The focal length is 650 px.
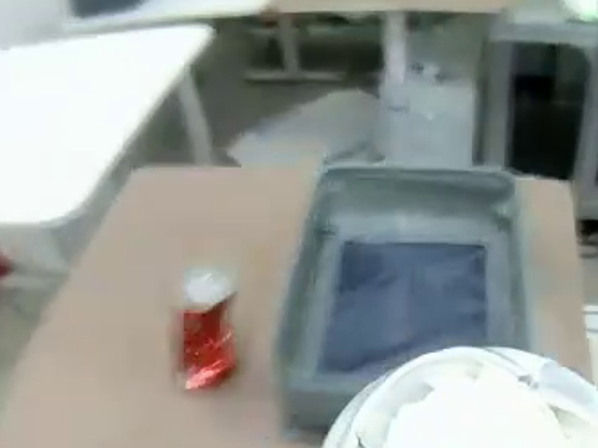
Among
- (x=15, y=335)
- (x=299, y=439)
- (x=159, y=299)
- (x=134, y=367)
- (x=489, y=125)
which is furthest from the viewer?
(x=15, y=335)

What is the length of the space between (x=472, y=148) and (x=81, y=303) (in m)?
1.44

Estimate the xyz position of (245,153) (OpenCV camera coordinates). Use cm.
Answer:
(-19.0, -25.1, 230.8)

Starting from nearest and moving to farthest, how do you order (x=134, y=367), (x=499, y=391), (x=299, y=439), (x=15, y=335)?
1. (x=499, y=391)
2. (x=299, y=439)
3. (x=134, y=367)
4. (x=15, y=335)

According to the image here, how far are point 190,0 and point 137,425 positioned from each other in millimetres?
1343

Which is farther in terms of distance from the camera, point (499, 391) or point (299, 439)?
point (299, 439)

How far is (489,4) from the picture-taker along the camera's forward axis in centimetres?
147.3

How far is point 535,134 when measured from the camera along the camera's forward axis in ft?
5.79

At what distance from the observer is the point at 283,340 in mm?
566

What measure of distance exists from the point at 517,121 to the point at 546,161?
5.84 inches

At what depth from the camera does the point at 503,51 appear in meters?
1.58

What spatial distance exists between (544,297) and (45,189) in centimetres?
71.0

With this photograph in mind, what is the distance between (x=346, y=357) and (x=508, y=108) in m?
1.28

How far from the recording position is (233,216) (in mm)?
808

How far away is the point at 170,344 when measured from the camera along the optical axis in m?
0.66

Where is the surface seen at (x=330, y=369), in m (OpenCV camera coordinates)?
(0.029, 0.136, 0.601)

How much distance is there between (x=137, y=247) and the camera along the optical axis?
788mm

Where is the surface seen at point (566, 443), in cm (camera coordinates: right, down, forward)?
(4.1, 3.3, 9.1)

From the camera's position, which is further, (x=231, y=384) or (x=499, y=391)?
(x=231, y=384)

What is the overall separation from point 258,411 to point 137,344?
0.16 meters

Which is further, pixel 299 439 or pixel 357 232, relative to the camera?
pixel 357 232

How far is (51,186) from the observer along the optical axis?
93.7 centimetres

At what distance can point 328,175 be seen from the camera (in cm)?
71.2
